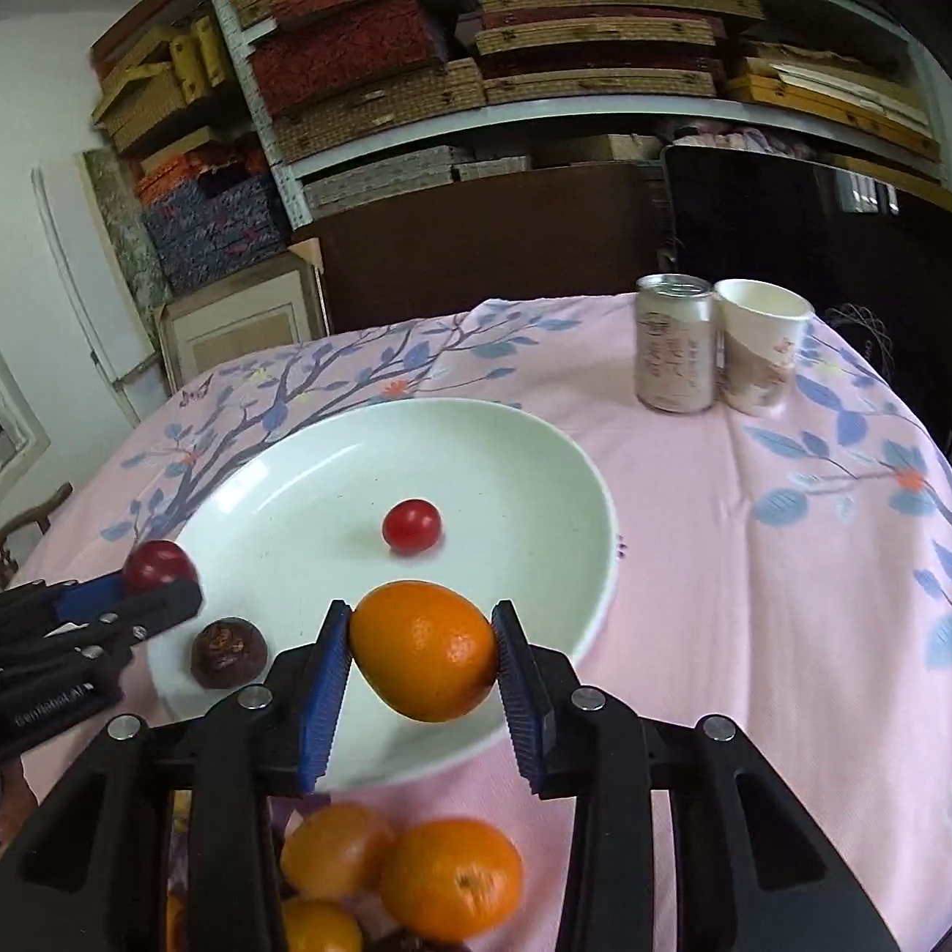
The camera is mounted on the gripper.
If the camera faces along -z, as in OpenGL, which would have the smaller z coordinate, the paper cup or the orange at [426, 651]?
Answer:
the paper cup
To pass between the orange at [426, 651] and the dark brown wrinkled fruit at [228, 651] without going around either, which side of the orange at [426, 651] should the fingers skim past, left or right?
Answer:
left
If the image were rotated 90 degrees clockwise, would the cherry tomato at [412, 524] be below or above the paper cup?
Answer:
above
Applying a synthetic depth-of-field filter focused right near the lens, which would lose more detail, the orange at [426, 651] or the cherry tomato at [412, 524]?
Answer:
the cherry tomato
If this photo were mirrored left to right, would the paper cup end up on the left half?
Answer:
yes
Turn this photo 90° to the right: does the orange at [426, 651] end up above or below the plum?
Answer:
below
